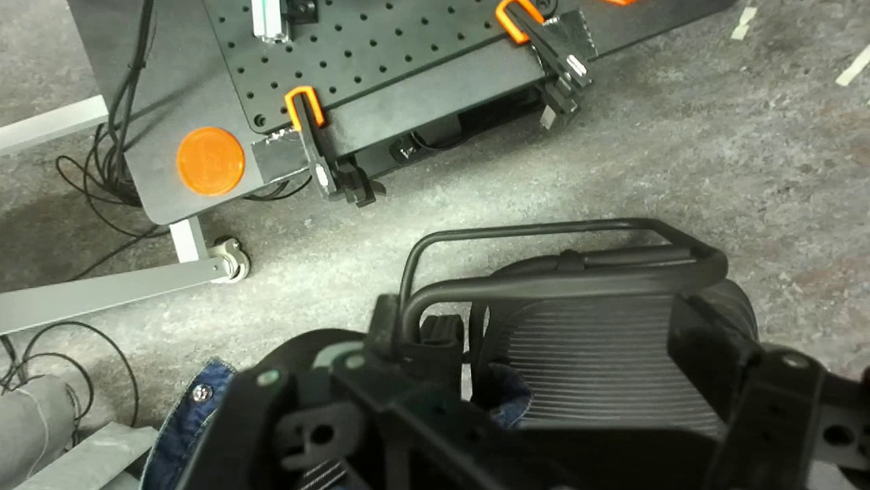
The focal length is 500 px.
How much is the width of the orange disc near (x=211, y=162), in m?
0.071

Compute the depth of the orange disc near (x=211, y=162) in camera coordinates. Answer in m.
0.496

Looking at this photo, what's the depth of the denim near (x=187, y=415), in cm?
50.6

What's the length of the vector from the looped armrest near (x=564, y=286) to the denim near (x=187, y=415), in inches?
16.3

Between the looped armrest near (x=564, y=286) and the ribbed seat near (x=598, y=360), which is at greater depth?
ribbed seat

